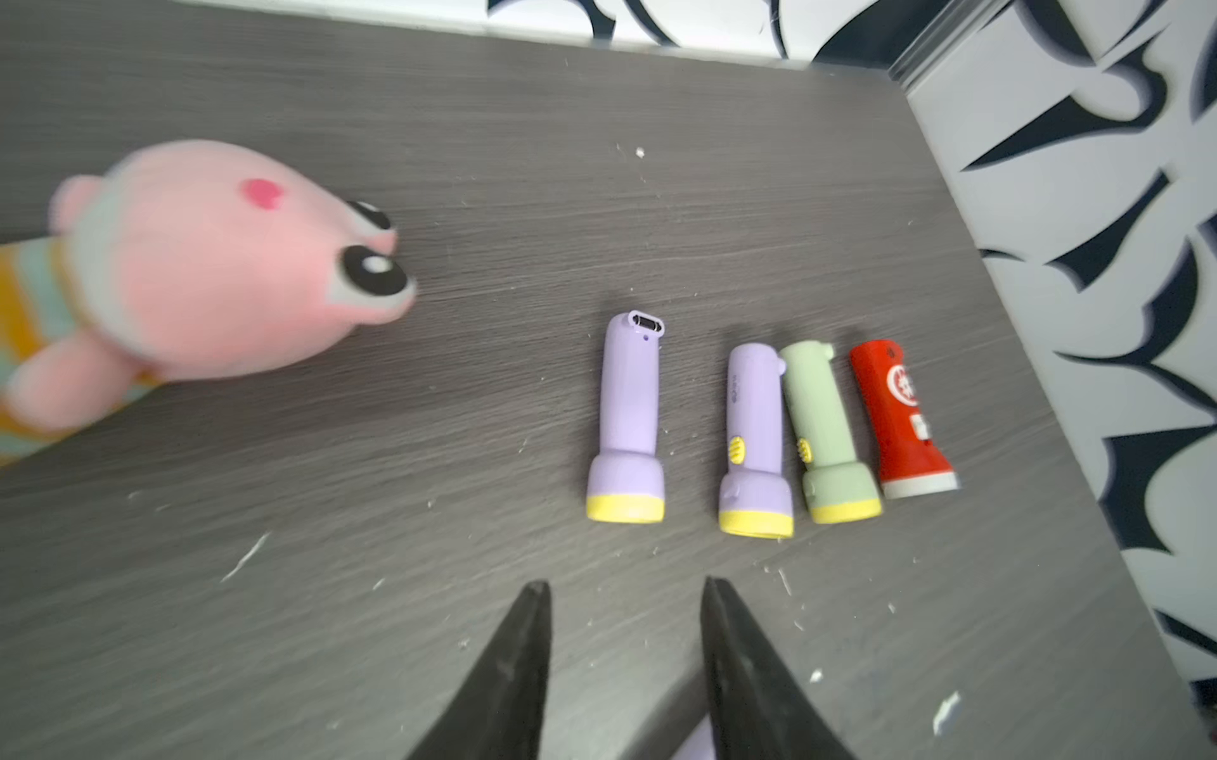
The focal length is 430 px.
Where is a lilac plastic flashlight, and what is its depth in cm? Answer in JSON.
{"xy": [627, 473], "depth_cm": 23.3}
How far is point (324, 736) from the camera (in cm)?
19.9
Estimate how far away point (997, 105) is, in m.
0.502
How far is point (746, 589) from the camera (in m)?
0.282
